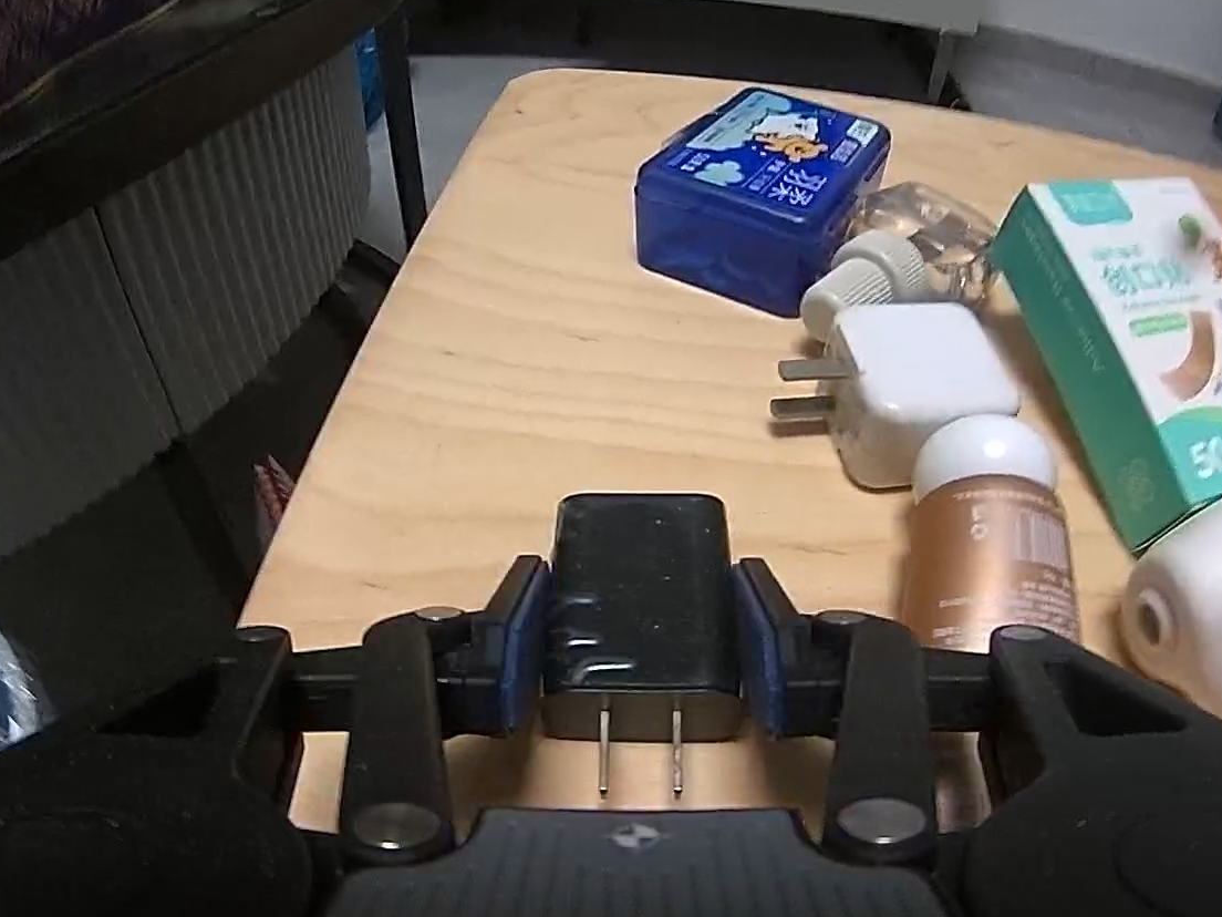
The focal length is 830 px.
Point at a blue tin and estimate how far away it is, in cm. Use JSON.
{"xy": [746, 201], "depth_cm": 22.8}
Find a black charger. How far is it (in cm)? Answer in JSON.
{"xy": [642, 610], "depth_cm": 13.9}
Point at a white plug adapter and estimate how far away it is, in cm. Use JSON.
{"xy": [900, 370], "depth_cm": 18.5}
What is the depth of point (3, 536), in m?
0.27
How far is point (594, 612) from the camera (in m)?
0.14
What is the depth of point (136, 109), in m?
0.23
